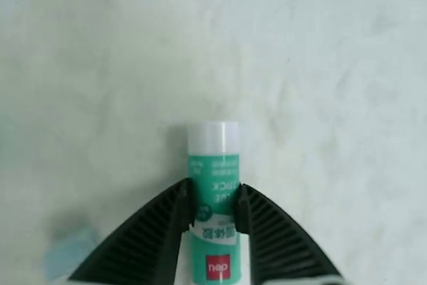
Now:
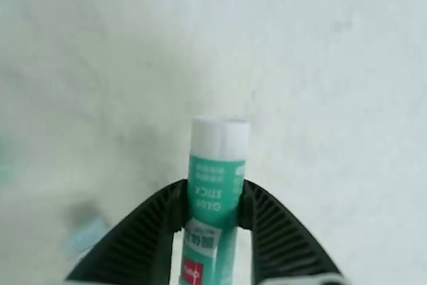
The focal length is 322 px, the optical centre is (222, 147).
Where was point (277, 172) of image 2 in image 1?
[302, 177]
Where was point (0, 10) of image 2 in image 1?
out of view
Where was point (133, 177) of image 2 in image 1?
[133, 173]
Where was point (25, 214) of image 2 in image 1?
out of view
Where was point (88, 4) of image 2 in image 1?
out of view
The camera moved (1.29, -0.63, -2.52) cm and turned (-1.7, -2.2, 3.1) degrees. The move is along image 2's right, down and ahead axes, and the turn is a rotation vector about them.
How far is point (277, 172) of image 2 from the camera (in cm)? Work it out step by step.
Match in image 1: (302, 177)
Lens distortion: small
Corrected for the turn = (302, 177) rotated by (1.7, 2.2, -3.1) degrees = (316, 163)
Disparity in x = 316 - 277 = 39 px
Pixels from centre = 316 - 222 = 94 px
Depth = (focal length · move right - pixels from centre · move ahead) / disparity = (322 · 1.29 - 94 · (-2.52)) / 39 = (415.38 - (-236.88)) / 39 = 652.26 / 39 = 16.7 cm
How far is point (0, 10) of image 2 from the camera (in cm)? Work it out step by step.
Match in image 1: out of view, so can't triangulate
Depth ≈ 14.5 cm
